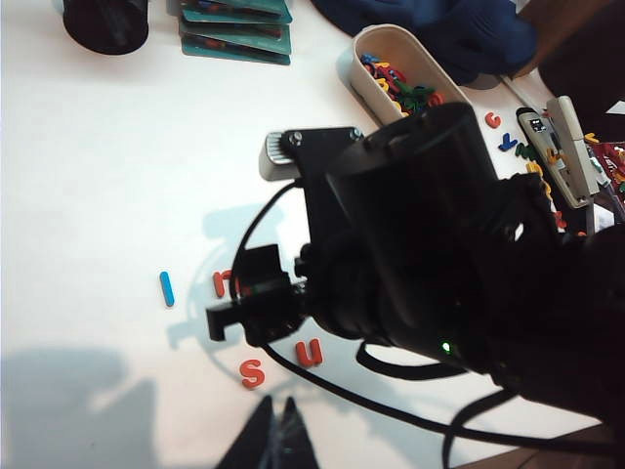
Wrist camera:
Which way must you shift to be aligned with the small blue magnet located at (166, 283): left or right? left
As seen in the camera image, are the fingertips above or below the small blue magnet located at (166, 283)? below
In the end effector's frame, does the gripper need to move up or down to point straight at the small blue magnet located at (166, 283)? down
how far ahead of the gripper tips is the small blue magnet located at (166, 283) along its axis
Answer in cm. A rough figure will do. approximately 26 cm
